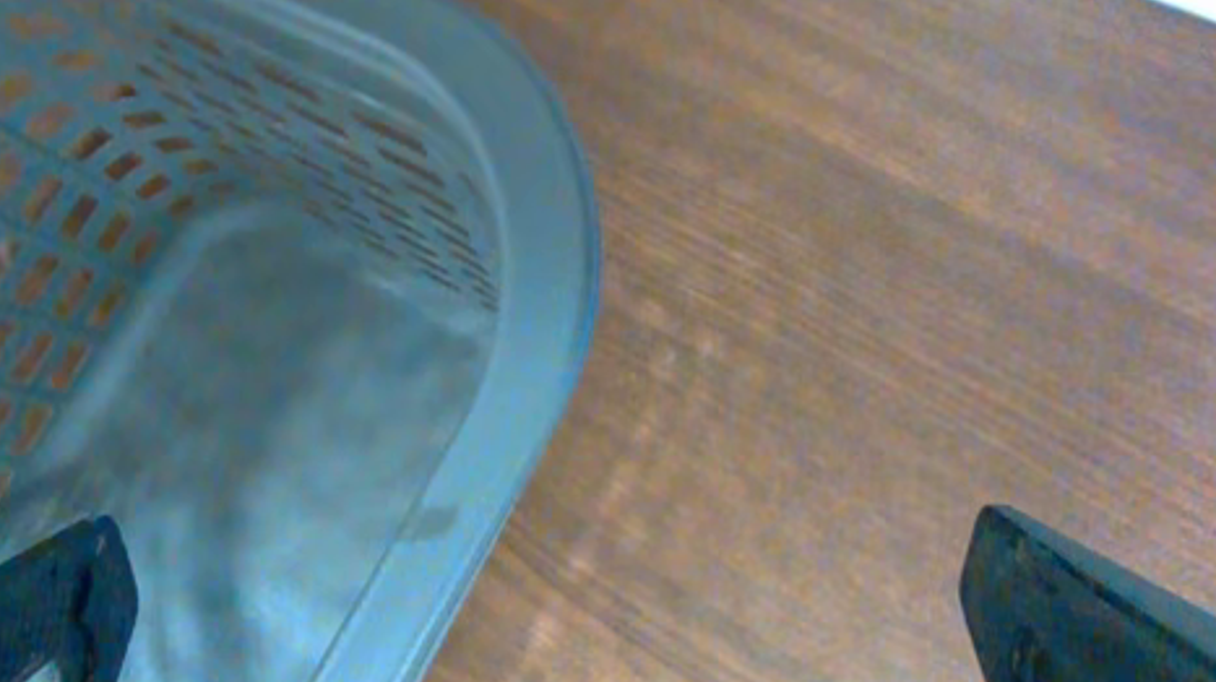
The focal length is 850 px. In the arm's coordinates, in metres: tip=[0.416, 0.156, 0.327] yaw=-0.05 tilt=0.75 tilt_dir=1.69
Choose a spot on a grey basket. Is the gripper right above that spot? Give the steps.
Grey basket: pixel (50, 66)
Spot straight below the gripper: (659, 520)
Error right in the image ~ -0.240 m
Error up in the image ~ 0.178 m
Image right, in the arm's axes = (cos(yaw), sin(yaw)) = (cos(-0.05), sin(-0.05)) = (0.999, -0.050)
Image up, in the arm's axes = (-sin(yaw), cos(yaw)) = (0.050, 0.999)
Move = error right * image right + error up * image up = -0.240 * (0.999, -0.050) + 0.178 * (0.050, 0.999) = (-0.231, 0.190) m
New position = tip + move = (0.416, 0.156) + (-0.231, 0.190) = (0.185, 0.346) m
Distance to move = sqrt((-0.231)**2 + 0.190**2) = 0.299 m
Lined up (within 0.02 m)? 0.299 >= 0.02, so no
